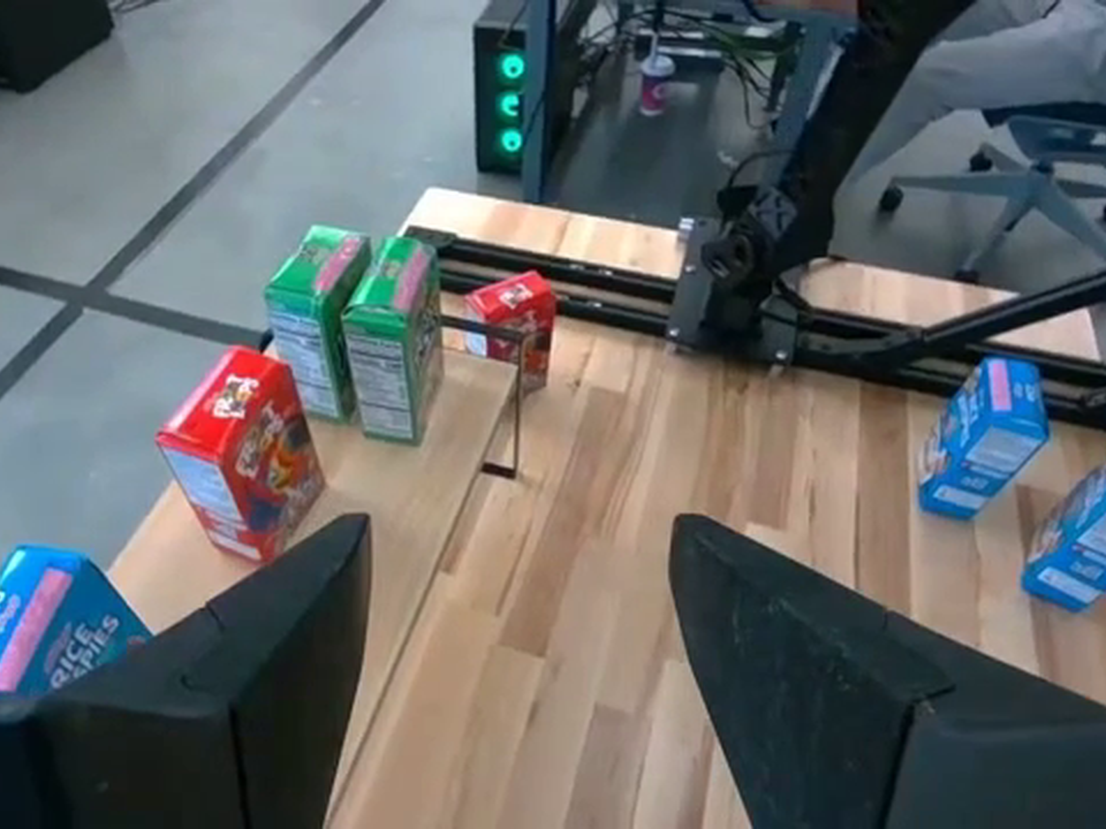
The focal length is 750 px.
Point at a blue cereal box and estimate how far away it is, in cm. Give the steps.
Pixel: (989, 436)
Opposite edges: (927, 508), (1036, 371)
Span in pixels = sqrt((1036 - 927)^2 + (508 - 371)^2) = 175 px
Physical span ≈ 13.9 cm
Depth = focal length * physical span / span in pixels = 750 * 13.9 / 175 = 59.6 cm
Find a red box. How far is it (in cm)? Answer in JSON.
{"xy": [236, 440], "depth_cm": 39.1}
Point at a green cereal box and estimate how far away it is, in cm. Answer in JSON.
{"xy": [395, 344], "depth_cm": 44.8}
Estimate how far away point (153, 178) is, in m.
2.521
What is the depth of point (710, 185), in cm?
229.4
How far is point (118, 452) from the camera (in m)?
1.773
